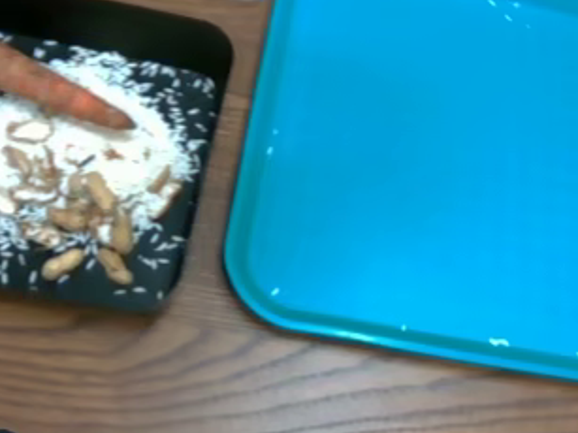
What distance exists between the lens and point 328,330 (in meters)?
0.344

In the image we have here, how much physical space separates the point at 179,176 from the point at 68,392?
14.1 centimetres

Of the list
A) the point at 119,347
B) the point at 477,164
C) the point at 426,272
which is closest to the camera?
the point at 119,347

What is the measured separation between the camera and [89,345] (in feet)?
1.124

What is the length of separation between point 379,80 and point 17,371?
29.4cm

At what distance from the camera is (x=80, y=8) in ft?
1.276

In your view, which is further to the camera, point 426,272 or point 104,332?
point 426,272

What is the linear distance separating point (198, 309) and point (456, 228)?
17.2 cm

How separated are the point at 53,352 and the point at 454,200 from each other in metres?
0.262

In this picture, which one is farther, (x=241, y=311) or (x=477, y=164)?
(x=477, y=164)

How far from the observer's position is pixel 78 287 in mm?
351

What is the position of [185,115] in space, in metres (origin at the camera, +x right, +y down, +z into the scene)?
(-0.066, -0.065, 0.403)

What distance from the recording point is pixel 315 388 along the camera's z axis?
346mm

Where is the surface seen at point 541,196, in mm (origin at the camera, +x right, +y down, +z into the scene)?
(173, -14, 410)

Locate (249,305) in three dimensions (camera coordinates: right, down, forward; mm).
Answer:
(-22, 50, 344)

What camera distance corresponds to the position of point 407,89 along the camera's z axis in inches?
17.06

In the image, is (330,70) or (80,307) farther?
(330,70)

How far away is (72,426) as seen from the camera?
0.325 meters

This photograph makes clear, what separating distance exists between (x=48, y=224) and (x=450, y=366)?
9.87 inches

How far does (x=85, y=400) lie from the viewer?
331 mm

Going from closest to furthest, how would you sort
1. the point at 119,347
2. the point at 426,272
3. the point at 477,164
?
the point at 119,347
the point at 426,272
the point at 477,164

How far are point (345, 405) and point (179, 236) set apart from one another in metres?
0.139

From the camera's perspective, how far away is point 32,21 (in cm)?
40.3
